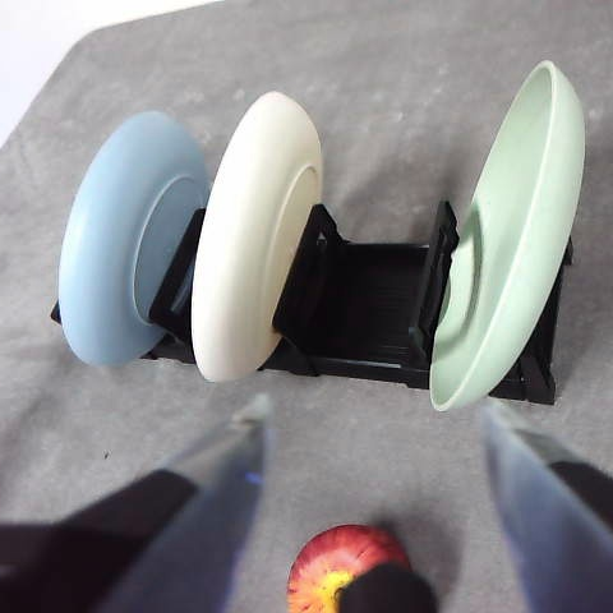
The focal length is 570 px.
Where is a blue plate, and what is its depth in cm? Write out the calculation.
Location: (144, 184)
Endpoints: (89, 361), (167, 117)
Size in the image = √((167 − 89)² + (361 − 117)²) = 256 px
True size ≈ 17.8 cm
Depth = focal length × true size / size in the image = 570 × 17.8 / 256 = 39.6 cm
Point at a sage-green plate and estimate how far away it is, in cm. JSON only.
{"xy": [530, 243], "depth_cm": 23.6}
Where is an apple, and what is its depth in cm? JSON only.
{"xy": [344, 552], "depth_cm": 30.5}
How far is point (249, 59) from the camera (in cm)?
69.5
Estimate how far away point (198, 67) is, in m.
0.731
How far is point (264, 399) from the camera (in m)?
0.449
